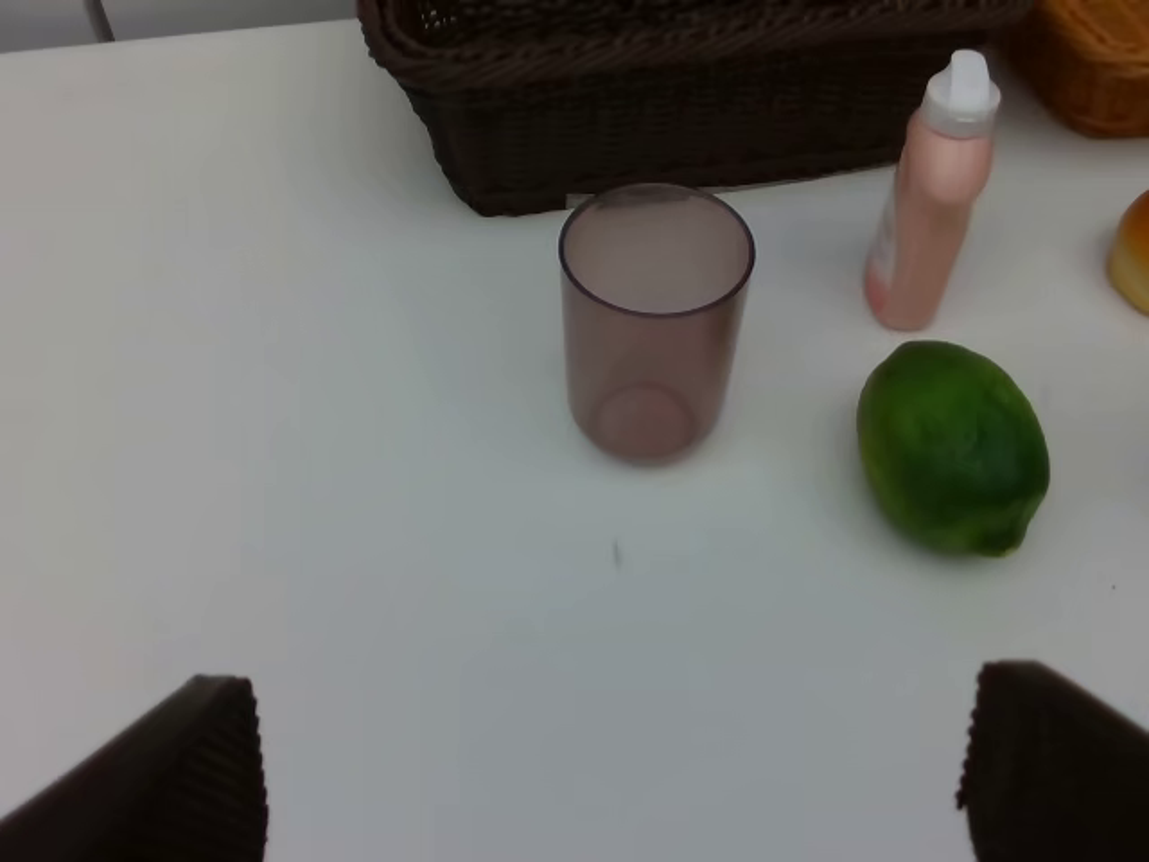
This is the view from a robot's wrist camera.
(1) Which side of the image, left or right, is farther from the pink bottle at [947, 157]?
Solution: left
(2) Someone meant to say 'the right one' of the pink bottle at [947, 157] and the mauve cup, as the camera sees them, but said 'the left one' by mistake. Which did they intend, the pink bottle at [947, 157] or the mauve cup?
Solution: the pink bottle
